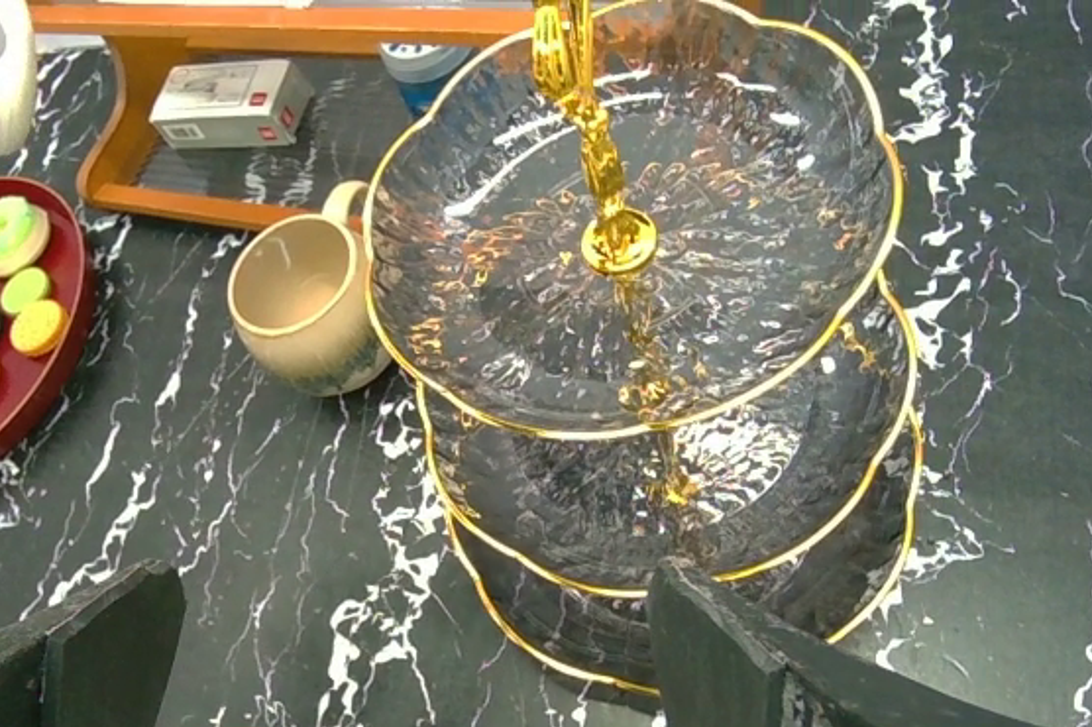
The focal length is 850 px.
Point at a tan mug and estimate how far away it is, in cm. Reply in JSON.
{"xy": [297, 279], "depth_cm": 53.2}
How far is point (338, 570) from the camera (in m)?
0.515
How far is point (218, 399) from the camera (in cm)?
59.4
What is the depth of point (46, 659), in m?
0.099
